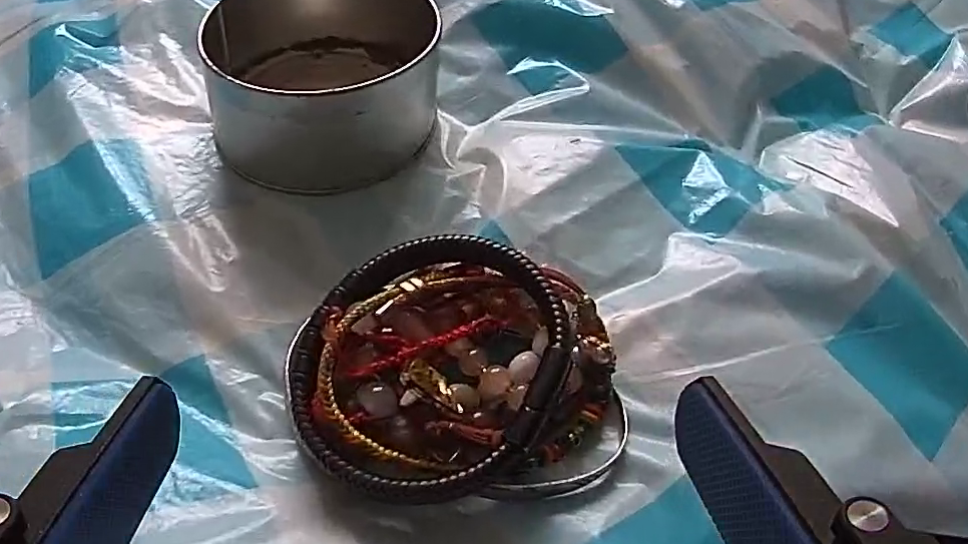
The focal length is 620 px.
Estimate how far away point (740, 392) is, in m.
0.159
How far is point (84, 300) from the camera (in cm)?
19.7
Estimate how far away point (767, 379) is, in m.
0.159
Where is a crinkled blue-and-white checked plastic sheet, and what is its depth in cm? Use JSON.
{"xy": [726, 17], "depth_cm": 27.4}
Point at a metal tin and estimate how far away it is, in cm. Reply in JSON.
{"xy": [319, 57], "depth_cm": 28.3}
